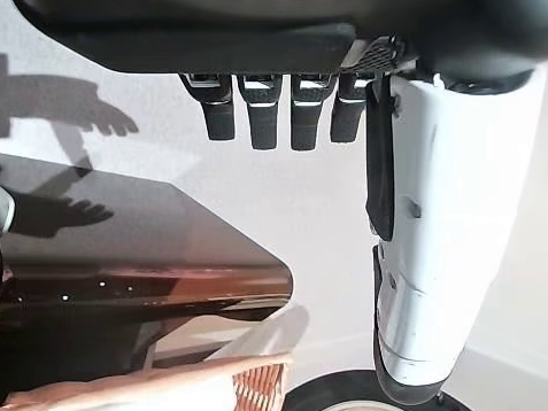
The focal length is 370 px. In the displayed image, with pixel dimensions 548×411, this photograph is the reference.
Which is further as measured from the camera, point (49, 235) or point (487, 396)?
point (487, 396)

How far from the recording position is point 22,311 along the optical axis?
0.825 ft

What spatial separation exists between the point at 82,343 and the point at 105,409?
0.059 meters

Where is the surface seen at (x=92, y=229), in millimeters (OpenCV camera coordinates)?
(-169, 21, 355)

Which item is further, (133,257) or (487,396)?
(487,396)

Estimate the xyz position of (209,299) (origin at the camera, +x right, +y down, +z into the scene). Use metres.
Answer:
(-0.061, 0.088, 0.363)

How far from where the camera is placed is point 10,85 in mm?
494

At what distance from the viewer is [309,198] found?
0.890 m

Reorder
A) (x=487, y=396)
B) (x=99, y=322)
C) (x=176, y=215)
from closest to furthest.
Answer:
1. (x=99, y=322)
2. (x=176, y=215)
3. (x=487, y=396)

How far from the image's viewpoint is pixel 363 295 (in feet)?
3.614

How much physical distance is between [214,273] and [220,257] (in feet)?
0.096

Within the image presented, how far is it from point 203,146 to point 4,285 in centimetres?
47.9

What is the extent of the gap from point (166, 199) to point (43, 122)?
0.663ft

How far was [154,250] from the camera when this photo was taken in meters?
0.351

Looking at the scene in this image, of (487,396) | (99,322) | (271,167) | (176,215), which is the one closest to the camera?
(99,322)

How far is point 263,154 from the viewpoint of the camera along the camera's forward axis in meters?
0.781

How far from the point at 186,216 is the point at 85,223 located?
0.149 meters

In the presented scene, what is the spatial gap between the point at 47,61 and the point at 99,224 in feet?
0.986

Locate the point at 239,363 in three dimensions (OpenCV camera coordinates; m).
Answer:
(-0.030, 0.138, 0.340)

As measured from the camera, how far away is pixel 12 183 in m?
0.403

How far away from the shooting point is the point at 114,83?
57.1cm

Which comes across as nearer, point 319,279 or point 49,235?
point 49,235

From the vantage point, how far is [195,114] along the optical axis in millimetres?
667
